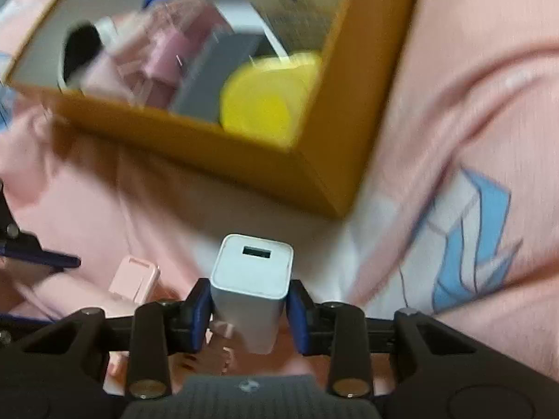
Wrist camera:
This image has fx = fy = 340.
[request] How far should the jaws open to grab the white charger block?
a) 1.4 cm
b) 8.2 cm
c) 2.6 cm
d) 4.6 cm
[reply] c
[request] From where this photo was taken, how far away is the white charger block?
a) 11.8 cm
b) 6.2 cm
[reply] a
